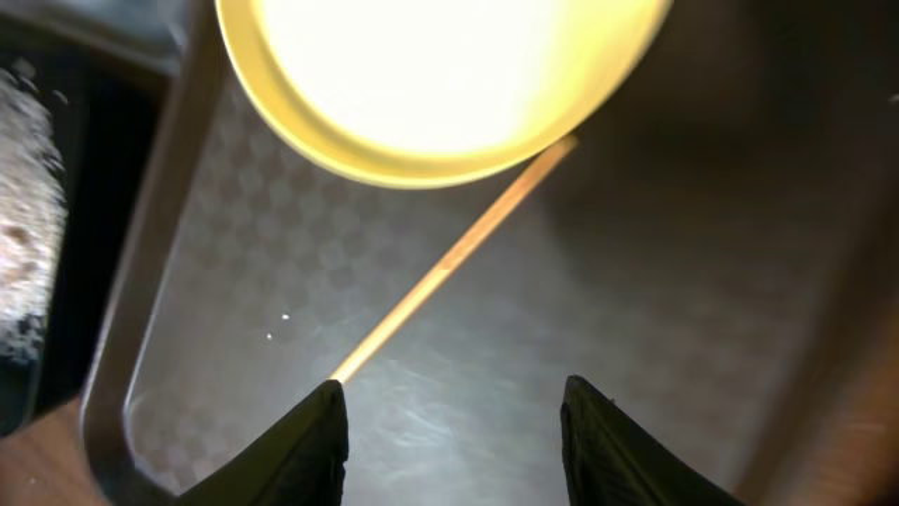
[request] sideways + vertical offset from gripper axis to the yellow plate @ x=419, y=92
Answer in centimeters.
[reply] Move 1.2 centimeters to the left and 5.2 centimeters up.
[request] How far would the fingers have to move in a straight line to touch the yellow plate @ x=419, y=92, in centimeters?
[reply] 14.9 centimeters away.
